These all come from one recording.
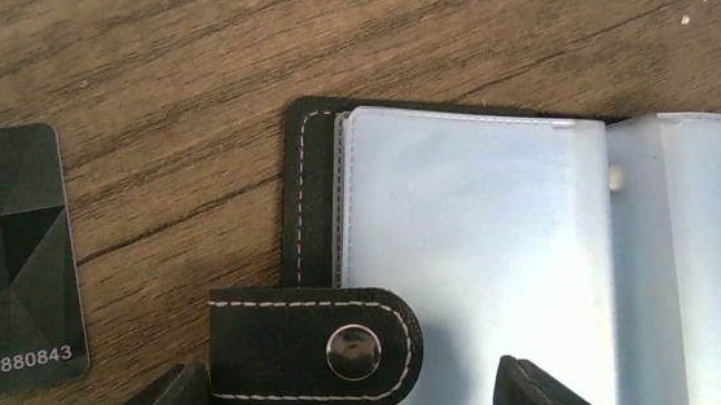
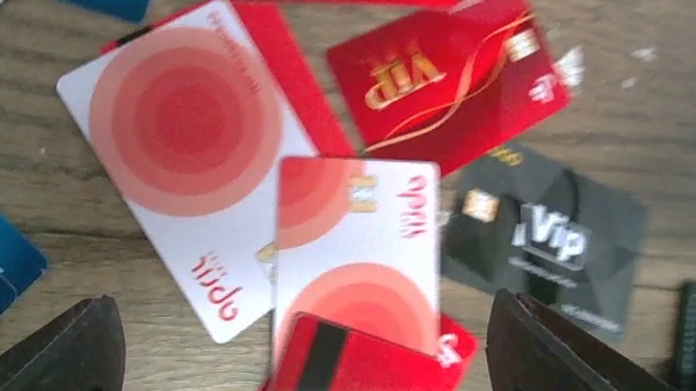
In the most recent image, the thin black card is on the right.
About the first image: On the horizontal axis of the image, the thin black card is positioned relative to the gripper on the left.
